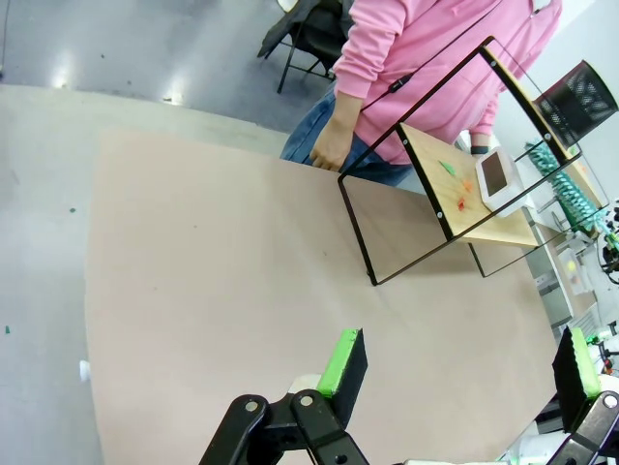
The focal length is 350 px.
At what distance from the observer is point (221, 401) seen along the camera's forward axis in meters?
0.381
